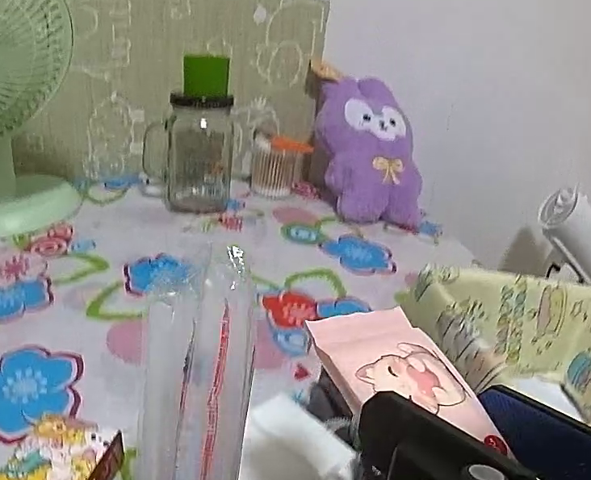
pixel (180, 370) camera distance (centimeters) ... 11.9
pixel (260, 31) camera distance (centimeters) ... 65.3
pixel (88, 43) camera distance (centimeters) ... 58.9
